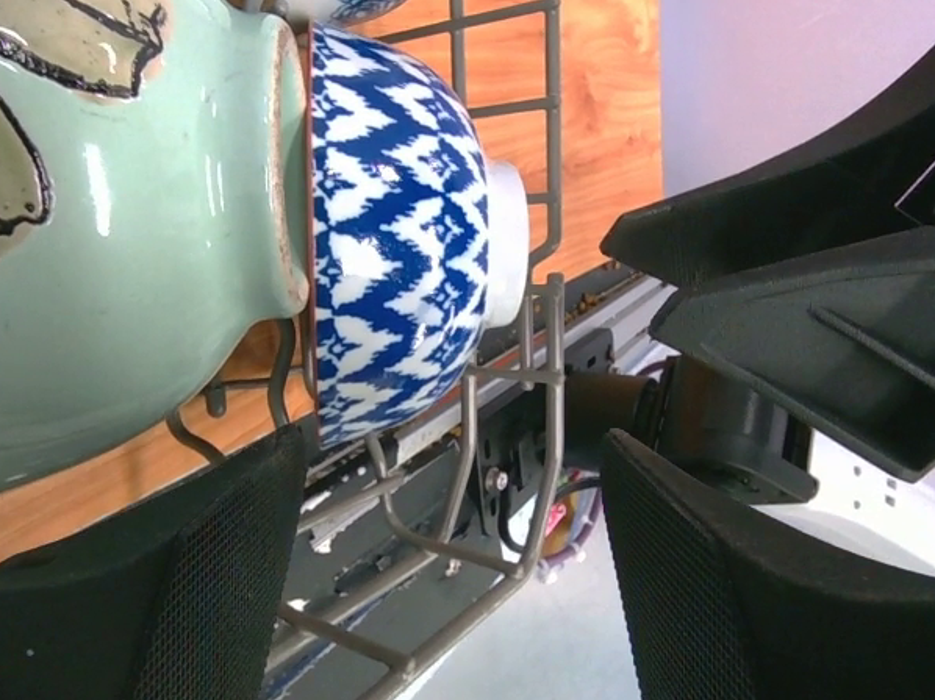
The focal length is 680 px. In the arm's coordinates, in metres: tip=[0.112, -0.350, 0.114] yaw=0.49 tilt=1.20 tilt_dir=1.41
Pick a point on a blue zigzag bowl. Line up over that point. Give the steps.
Blue zigzag bowl: pixel (404, 310)
Spot straight below the gripper: (341, 430)
Gap right in the image ≈ -0.004 m
Gap up in the image ≈ 0.029 m
Image right, in the arm's axes = (cos(yaw), sin(yaw)) = (cos(0.49), sin(0.49)) = (0.882, 0.471)
Image up, in the arm's axes = (-sin(yaw), cos(yaw)) = (-0.471, 0.882)
Move = gap right × image right + gap up × image up = -0.004 × (0.882, 0.471) + 0.029 × (-0.471, 0.882) = (-0.017, 0.024) m
Goal = tip + move = (0.112, -0.350) + (-0.017, 0.024) = (0.095, -0.326) m
Distance to move = √((-0.017)² + 0.024²) = 0.029 m
Lined up before the move (within 0.02 m)? 0.029 ≥ 0.02, so no
